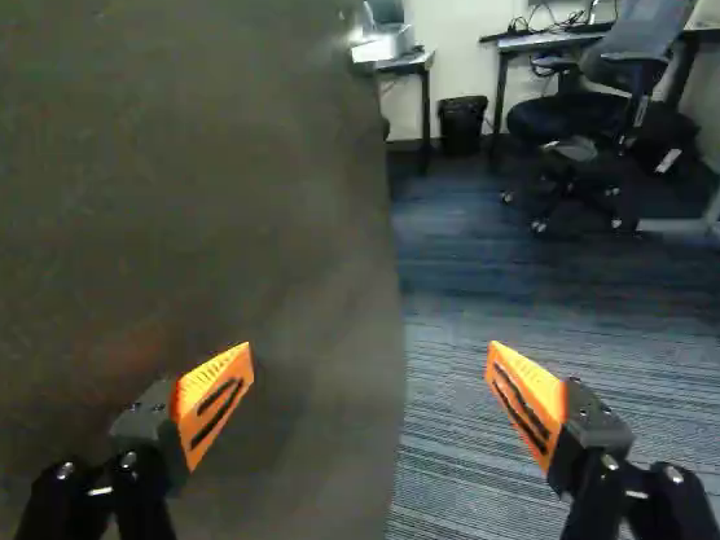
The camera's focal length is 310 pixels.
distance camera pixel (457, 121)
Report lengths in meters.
2.46 meters.

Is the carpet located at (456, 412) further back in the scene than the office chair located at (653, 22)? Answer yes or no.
No.

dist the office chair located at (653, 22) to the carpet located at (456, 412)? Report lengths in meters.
1.74 meters.

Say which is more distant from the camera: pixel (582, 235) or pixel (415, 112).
Pixel (415, 112).

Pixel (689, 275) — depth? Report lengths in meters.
1.26 meters.

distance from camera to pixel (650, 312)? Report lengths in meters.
1.16 meters.

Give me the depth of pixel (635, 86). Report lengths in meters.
1.26 meters.

